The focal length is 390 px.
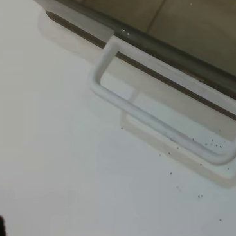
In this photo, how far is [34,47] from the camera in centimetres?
38.1

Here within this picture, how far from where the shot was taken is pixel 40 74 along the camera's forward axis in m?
0.37

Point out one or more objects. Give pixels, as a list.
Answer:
- white handle (163,130)

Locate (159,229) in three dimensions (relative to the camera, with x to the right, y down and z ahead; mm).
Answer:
(32, 87, 302)

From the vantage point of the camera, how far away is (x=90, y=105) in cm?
34.9

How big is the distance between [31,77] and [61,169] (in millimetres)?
93

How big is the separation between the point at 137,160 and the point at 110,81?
0.254 feet

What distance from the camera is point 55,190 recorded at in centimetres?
34.3

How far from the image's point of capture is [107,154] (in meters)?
0.33

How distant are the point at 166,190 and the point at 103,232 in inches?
2.46

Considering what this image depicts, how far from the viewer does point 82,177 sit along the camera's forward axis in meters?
0.34

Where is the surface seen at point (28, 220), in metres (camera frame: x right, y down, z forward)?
(-0.077, 0.089, 0.345)

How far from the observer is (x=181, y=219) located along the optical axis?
299 mm

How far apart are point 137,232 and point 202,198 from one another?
58 mm

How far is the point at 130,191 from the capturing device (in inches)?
12.54
